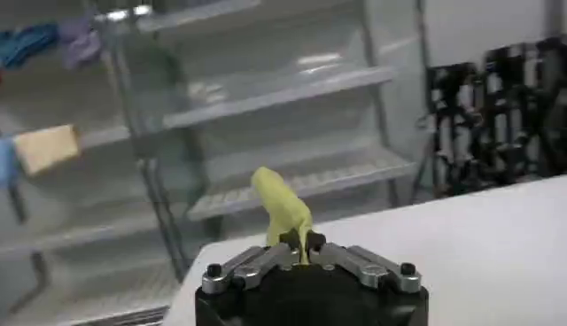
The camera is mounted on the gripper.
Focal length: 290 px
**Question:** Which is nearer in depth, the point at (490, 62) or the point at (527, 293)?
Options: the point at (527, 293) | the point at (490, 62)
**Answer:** the point at (527, 293)

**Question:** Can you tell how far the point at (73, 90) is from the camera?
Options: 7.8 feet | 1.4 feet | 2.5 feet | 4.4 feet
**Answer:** 4.4 feet

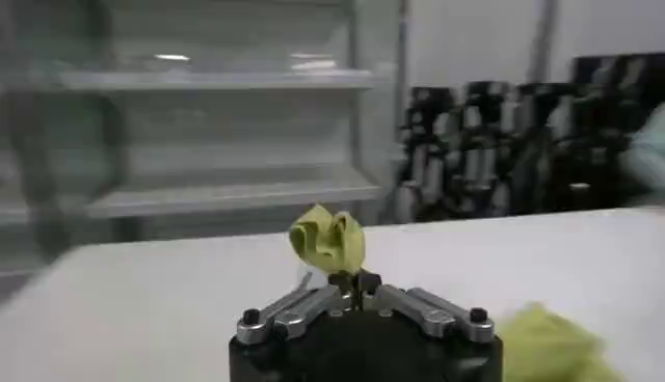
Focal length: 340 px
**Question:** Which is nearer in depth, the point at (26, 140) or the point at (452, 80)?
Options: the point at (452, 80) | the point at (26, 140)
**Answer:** the point at (26, 140)

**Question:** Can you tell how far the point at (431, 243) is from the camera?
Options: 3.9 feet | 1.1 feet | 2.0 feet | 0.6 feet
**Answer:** 2.0 feet

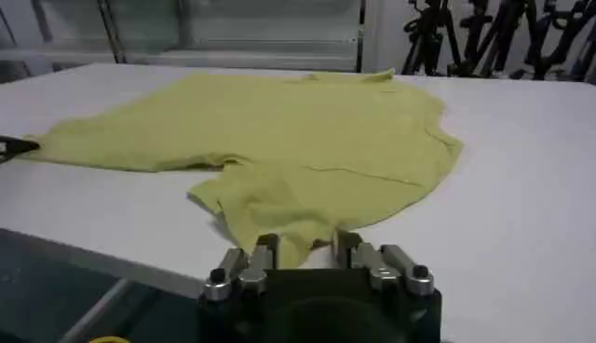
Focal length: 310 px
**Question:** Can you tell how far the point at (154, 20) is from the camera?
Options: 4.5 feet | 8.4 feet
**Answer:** 4.5 feet

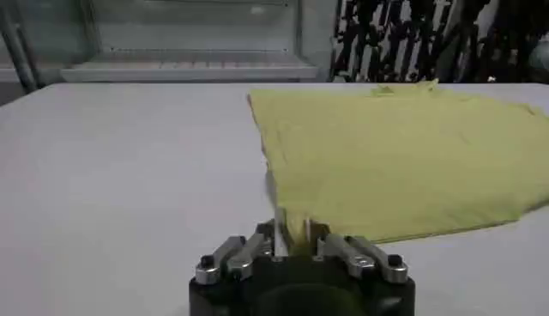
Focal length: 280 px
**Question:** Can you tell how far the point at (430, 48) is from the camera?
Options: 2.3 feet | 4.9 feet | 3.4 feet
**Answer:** 4.9 feet

